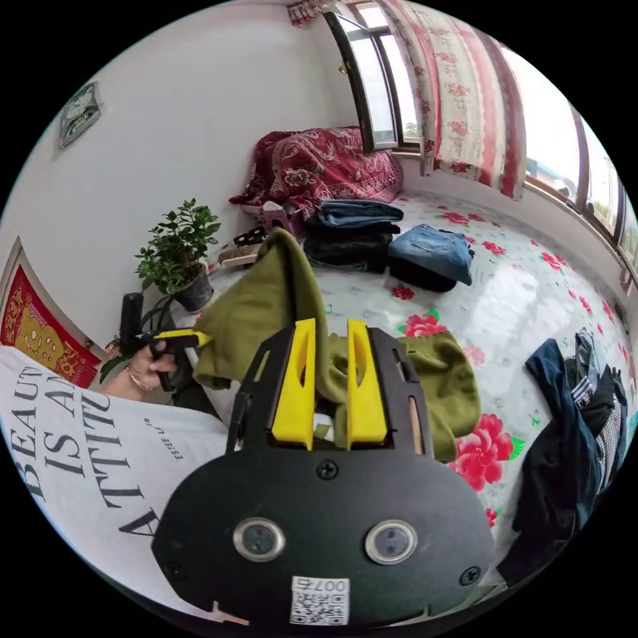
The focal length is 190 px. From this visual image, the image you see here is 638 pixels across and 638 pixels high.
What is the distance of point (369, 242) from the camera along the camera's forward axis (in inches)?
29.36

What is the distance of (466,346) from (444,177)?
160.6cm

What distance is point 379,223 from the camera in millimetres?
708

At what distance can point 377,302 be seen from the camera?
687 millimetres

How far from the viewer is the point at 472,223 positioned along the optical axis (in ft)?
3.117

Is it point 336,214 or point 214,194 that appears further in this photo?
point 214,194

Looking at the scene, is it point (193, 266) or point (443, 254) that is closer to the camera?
point (443, 254)

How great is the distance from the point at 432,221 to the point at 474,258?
0.456 meters

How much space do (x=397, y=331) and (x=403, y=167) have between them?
1.723 metres

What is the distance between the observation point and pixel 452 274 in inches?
21.41

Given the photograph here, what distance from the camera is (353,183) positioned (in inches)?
43.48

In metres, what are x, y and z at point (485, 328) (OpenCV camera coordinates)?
(0.594, 0.011, 0.514)

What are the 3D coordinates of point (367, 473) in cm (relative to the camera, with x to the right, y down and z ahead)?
(1.4, 4.2, 4.3)

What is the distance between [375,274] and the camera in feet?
2.581

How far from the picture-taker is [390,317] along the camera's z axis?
63.5 cm

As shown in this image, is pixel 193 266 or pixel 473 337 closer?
pixel 473 337

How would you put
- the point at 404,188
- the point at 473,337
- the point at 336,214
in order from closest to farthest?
the point at 473,337, the point at 336,214, the point at 404,188

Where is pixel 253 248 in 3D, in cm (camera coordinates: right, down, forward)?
(-38.8, -44.9, 100.3)

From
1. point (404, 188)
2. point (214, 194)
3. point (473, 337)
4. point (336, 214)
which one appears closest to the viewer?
point (473, 337)

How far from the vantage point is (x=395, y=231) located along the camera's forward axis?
2.369ft

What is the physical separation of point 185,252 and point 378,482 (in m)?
1.047

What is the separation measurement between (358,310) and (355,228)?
1.203 feet

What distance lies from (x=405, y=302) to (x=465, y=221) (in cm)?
102.9
